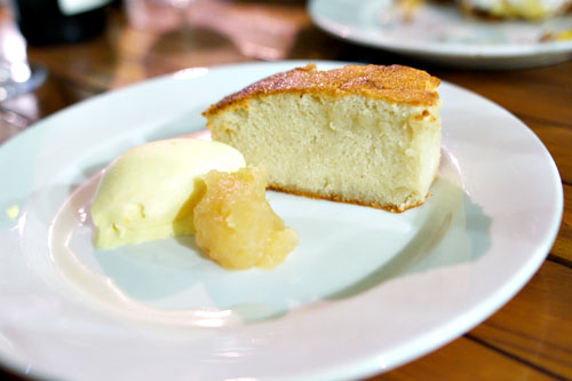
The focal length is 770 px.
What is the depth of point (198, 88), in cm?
41.5
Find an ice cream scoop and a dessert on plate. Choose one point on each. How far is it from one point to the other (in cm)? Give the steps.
Ice cream scoop: at (156, 190), depth ≈ 31.9 cm
Dessert on plate: at (339, 133), depth ≈ 33.6 cm
Gap in the image plane ≈ 8.1 cm
Depth gap = 33.6 - 31.9 = 1.7 cm
Straight-line distance = sqrt(gap in the image plane^2 + depth gap^2) = sqrt(8.1^2 + 1.7^2) = 8.3 cm
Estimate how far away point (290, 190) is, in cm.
35.6
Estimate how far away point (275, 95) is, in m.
0.337
